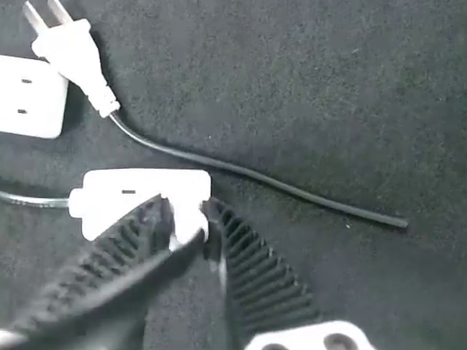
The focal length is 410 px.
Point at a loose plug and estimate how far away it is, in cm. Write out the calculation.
Position in the image: (72, 41)
Opposite edges: (50, 65), (97, 47)
Apparent size = √((97 − 50)² + (65 − 47)²) = 50 px
True size ≈ 2.0 cm
Distance = focal length × true size ÷ apparent size = 410 × 2.0 ÷ 50 = 16.4 cm
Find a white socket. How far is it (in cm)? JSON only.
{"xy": [122, 190], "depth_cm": 16.1}
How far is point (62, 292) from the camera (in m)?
0.089
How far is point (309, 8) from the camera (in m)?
0.170
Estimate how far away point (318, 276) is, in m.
0.171
